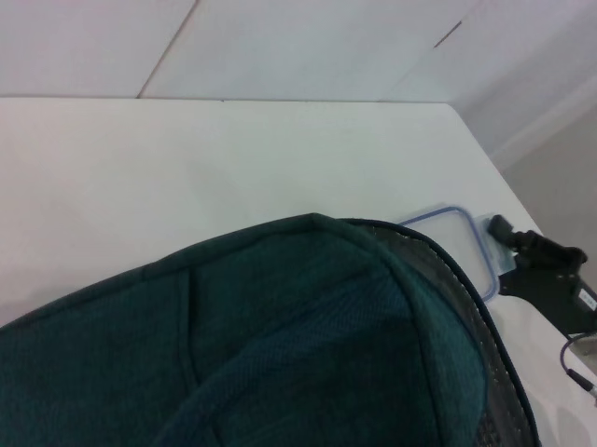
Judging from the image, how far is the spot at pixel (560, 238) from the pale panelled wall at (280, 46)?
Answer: Looks like 50.2 inches.
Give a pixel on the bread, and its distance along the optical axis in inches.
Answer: I can't find the bread in this picture.
